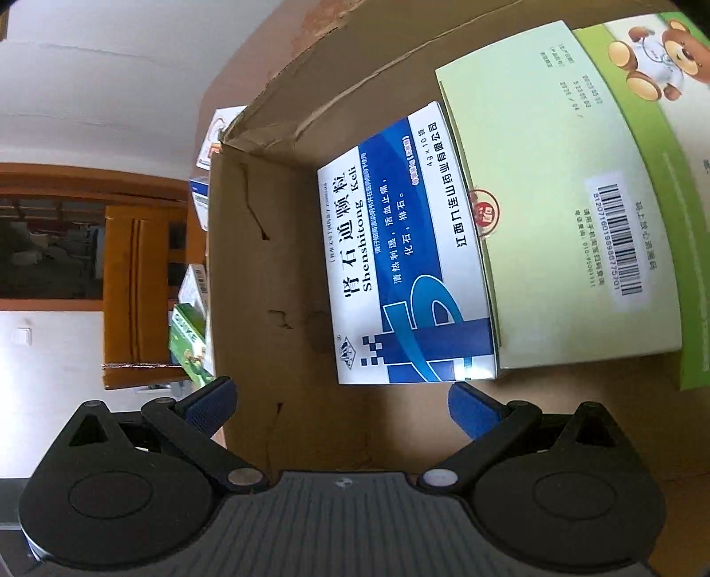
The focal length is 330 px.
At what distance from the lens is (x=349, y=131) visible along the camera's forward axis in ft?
0.58

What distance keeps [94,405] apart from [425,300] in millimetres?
143

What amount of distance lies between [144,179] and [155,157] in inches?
5.77

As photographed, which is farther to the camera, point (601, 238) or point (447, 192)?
point (447, 192)

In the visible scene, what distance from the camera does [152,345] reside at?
599 millimetres

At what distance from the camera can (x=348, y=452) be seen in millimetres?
208

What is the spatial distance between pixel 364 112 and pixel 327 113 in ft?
0.07

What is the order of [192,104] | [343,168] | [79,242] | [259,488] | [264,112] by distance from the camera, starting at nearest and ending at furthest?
[259,488]
[264,112]
[343,168]
[192,104]
[79,242]

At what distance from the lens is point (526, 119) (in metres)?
0.10

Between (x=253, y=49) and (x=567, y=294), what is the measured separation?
1.749ft

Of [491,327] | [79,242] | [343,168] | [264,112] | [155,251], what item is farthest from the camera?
[79,242]

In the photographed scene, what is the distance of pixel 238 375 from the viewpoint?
16.6cm

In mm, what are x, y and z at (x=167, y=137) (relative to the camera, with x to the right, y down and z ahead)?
(-945, -893, 1413)

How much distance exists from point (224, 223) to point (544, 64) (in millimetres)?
176

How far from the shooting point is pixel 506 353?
0.11 m

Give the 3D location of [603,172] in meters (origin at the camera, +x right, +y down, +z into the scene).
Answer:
(0.086, -0.044, 0.078)

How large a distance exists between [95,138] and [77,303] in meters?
0.88

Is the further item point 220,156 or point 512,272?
point 220,156

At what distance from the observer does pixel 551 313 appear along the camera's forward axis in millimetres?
95

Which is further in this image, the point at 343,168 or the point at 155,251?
the point at 155,251

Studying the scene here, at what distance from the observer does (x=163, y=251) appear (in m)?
0.64

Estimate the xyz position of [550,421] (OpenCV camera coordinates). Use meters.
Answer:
(0.061, 0.034, 0.079)

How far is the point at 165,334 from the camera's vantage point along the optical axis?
2.039 ft
